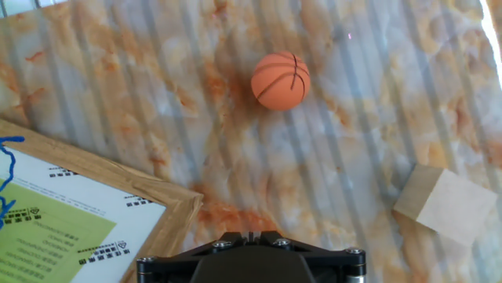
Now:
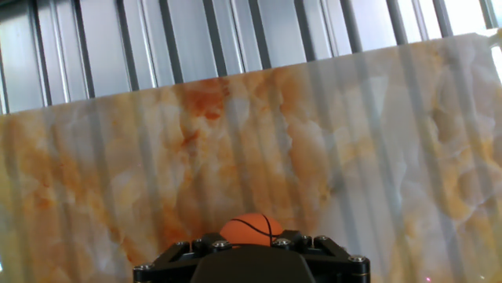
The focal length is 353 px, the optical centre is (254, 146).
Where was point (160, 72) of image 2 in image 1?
out of view
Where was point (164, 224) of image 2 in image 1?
[206, 75]
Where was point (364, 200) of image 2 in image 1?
[358, 44]
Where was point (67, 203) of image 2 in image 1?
[129, 64]
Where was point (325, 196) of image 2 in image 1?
[329, 44]
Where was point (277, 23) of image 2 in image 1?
out of view
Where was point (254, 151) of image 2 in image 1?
[272, 13]
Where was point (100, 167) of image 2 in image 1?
[152, 35]
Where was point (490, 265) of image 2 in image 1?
[456, 86]
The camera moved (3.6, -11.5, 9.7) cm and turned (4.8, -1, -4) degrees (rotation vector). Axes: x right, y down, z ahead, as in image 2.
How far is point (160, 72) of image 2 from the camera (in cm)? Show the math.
In image 1: out of view, so can't triangulate
Depth by eye ≈ 31.6 cm
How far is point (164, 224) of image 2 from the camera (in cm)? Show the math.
In image 1: (206, 75)
Lens distortion: small
Without the rotation = (206, 75) rotated by (-4.8, 1, 4) degrees = (217, 103)
Parallax in y = 103 − 224 = -121 px
Pixels from centre = 103 − 146 = -43 px
Depth = (focal length × move down − pixels from centre × move ahead) ÷ parallax = (353 × (-11.5) − (-43) × 9.7) ÷ (-121) = (-4059.5 − (-417.1)) ÷ (-121) = -3642.4 ÷ (-121) = 30.1 cm
